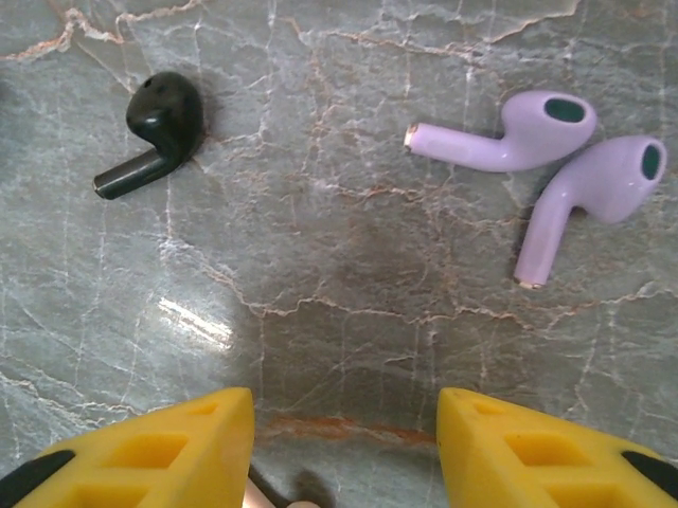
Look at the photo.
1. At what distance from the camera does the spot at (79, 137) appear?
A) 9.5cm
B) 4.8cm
A) 9.5cm
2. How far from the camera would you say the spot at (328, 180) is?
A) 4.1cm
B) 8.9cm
B) 8.9cm
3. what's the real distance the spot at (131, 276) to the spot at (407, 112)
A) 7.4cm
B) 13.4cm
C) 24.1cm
A) 7.4cm
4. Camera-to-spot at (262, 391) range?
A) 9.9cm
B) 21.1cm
A) 9.9cm
